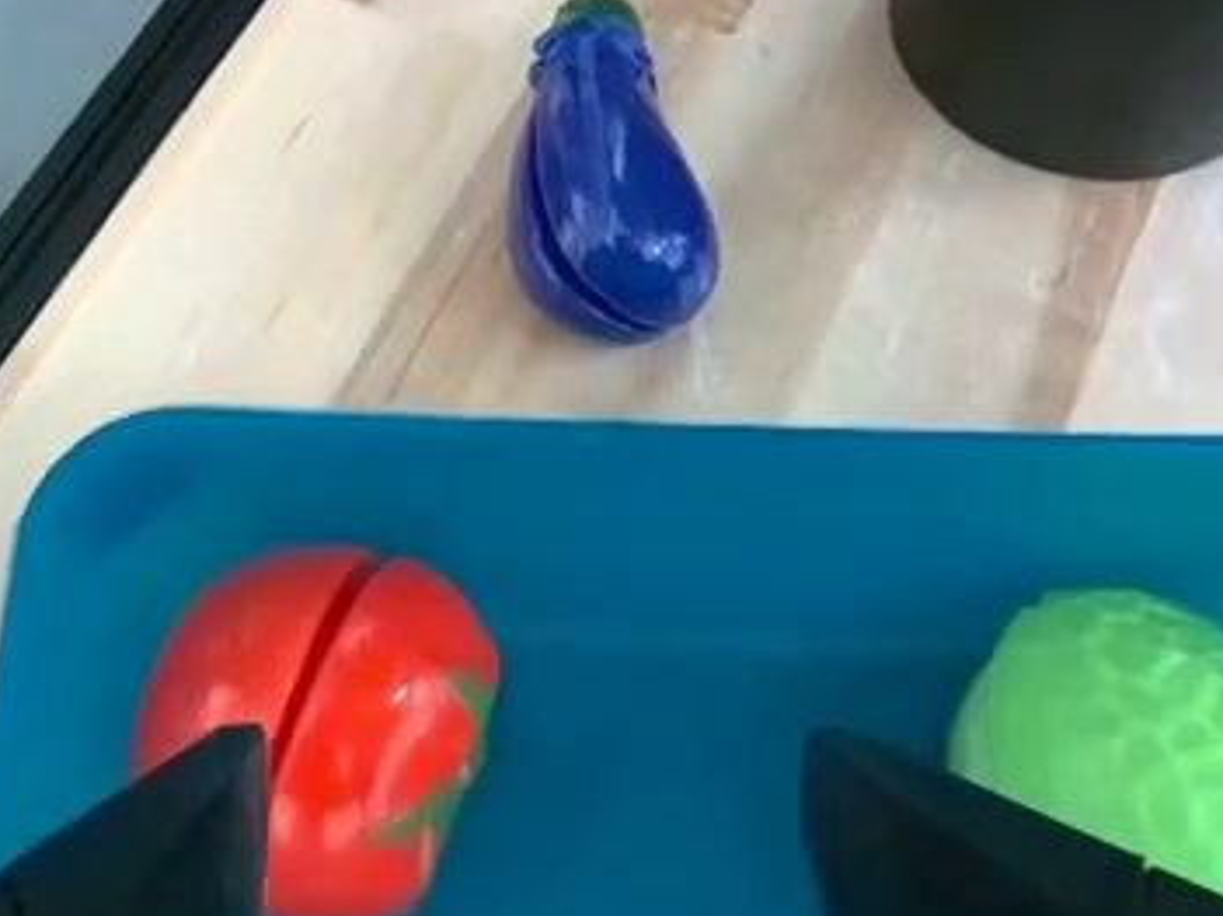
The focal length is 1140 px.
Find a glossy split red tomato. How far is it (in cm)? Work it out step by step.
Location: (318, 726)
Endpoints: (153, 667), (462, 788)
Size in the image = sqrt((462 - 153)**2 + (788 - 667)**2) = 332 px
Actual size ~ 4.4 cm
Distance = focal length * actual size / size in the image = 1140 * 4.4 / 332 = 15.1 cm
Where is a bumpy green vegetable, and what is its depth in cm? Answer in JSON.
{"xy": [1172, 767], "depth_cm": 13.9}
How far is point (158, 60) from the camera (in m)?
0.246
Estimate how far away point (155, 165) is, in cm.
23.7
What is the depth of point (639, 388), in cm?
21.4
